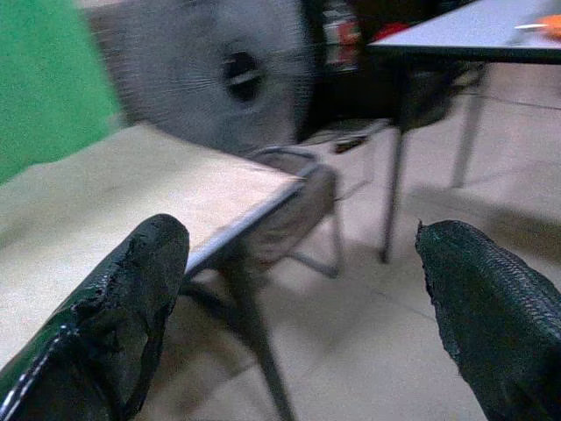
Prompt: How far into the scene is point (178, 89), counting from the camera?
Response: Point (178, 89) lies at roughly 0.607 metres from the camera.

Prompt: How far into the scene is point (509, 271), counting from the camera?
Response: Point (509, 271) lies at roughly 0.069 metres from the camera.

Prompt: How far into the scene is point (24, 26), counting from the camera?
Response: Point (24, 26) lies at roughly 0.417 metres from the camera.

